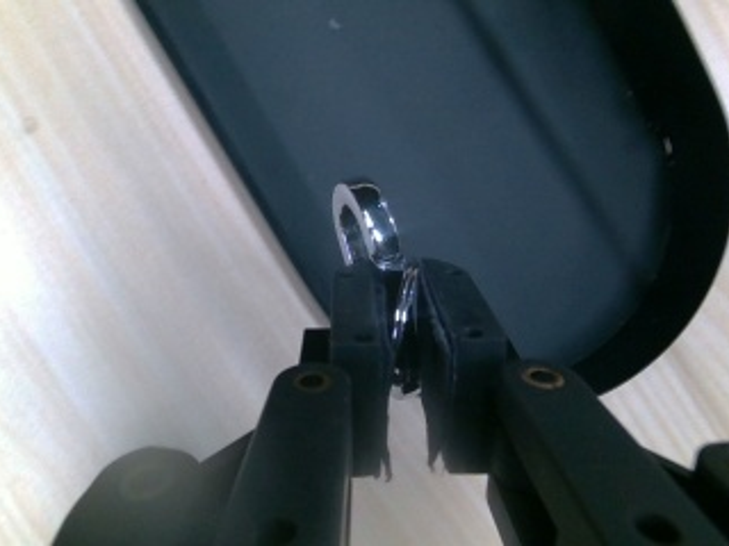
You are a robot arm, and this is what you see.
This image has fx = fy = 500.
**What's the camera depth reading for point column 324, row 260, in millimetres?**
193 millimetres.

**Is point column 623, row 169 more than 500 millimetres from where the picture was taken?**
No.

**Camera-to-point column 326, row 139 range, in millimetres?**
191 millimetres.

